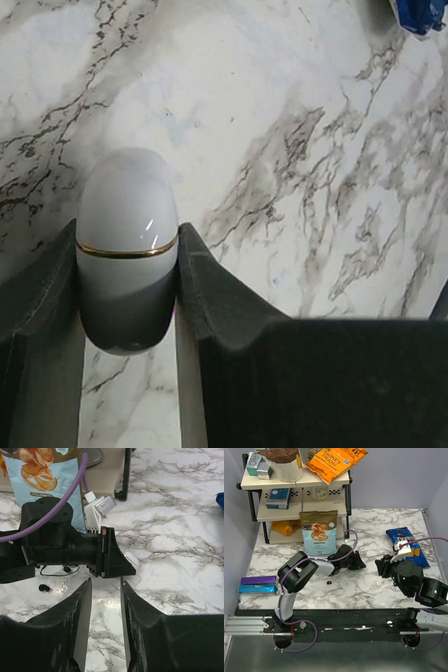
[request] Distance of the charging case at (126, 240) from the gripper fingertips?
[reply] 3.9 cm.
